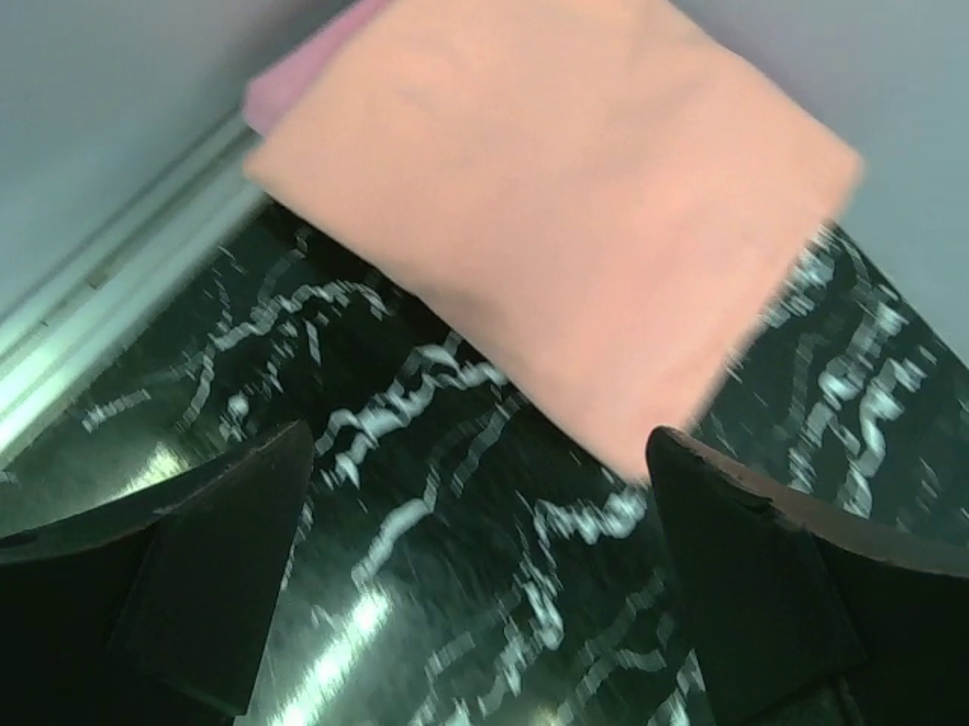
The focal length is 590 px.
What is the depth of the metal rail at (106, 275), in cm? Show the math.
True span ~ 4.3 cm
Opposite edges: (78, 248), (149, 318)
Span in pixels = sqrt((149 - 78)**2 + (318 - 248)**2) = 100 px
Depth = focal length * true span / span in pixels = 590 * 4.3 / 100 = 25.4 cm
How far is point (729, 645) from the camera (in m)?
0.10
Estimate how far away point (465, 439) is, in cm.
30.0
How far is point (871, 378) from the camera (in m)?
0.40
